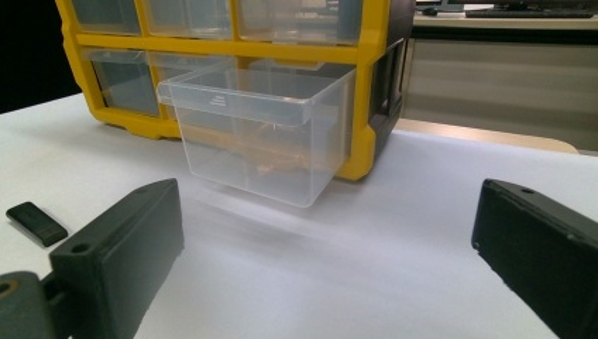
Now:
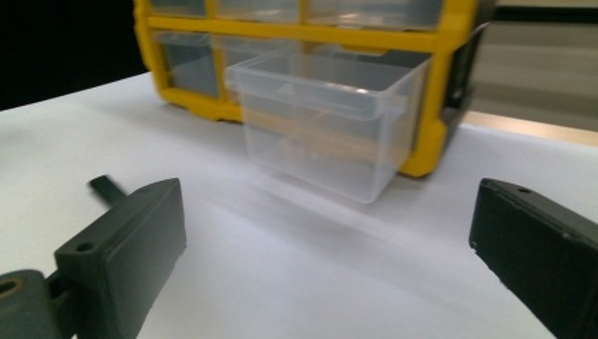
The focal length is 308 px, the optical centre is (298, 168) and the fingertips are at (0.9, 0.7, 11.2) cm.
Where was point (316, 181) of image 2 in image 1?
[258, 191]
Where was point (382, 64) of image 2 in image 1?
[316, 76]
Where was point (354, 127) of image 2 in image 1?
[294, 138]
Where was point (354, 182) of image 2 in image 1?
[293, 189]
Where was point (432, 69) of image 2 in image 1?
[356, 80]
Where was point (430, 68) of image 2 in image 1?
[355, 79]
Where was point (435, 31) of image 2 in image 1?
[356, 45]
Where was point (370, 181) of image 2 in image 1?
[307, 186]
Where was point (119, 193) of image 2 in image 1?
[45, 219]
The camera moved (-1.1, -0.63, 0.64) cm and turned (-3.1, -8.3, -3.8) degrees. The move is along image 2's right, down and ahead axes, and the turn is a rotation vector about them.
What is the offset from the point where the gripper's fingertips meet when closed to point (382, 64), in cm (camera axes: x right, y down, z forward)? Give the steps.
In image 1: (316, 76)
Lens distortion: small, but there's too little parallax to triangulate reliably
Depth ≈ 23.3 cm
Right of the camera = (x - centre x) · depth / focal length = (382 - 298) · 23.3 / 308 = 6.4 cm
Down from the camera = (y - centre y) · depth / focal length = (64 - 168) · 23.3 / 308 = -7.9 cm
Offset = (right, down, depth) - fingertips = (6.4, -7.9, 23.3) - (0.9, 0.7, 11.2) = (5.5, -8.6, 12.1) cm
Between the fingers? no
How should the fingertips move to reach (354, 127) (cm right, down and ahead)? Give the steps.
In image 1: (294, 138)
Lens distortion: small, but there's too little parallax to triangulate reliably
Depth ≈ 18.7 cm
Right of the camera = (x - centre x) · depth / focal length = (354 - 298) · 18.7 / 308 = 3.4 cm
Down from the camera = (y - centre y) · depth / focal length = (127 - 168) · 18.7 / 308 = -2.5 cm
Offset = (right, down, depth) - fingertips = (3.4, -2.5, 18.7) - (0.9, 0.7, 11.2) = (2.5, -3.2, 7.5) cm
Between the fingers? no
